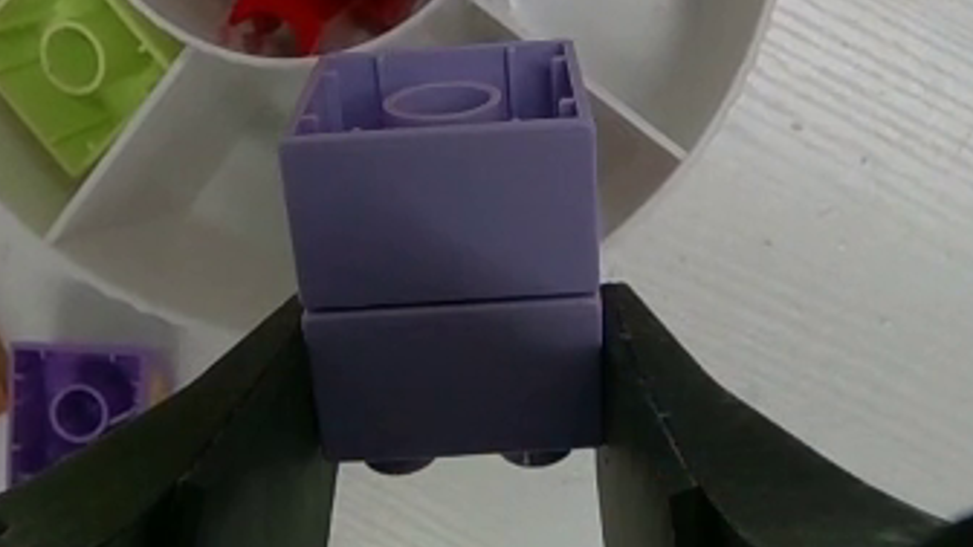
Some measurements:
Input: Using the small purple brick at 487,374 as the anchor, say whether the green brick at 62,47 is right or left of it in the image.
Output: Left.
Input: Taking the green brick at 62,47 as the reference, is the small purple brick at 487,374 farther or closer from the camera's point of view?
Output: Closer.
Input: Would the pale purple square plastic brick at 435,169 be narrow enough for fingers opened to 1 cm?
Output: No.
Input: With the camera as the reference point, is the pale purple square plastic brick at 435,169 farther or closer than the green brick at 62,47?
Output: Closer.
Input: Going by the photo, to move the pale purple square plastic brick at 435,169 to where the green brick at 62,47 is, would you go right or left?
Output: Left.
